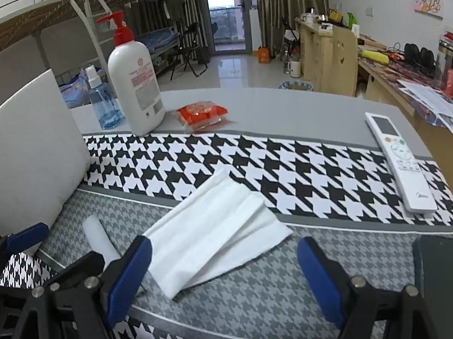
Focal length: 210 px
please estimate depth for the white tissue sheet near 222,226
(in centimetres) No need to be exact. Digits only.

18

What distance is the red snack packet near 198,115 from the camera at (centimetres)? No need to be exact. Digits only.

28

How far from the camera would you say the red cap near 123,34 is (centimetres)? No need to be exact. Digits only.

21

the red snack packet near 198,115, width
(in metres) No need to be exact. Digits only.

0.06

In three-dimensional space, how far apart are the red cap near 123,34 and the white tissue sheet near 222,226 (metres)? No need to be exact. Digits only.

0.28

